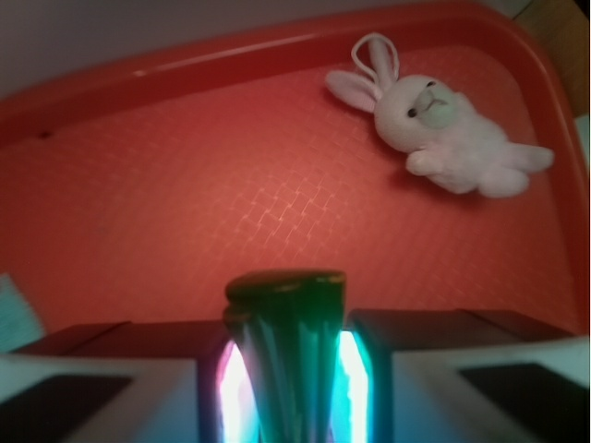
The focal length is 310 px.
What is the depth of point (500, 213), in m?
0.173
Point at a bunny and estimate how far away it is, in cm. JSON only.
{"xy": [452, 138], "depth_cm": 14.3}
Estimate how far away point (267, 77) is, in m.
0.173
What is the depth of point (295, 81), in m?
0.174
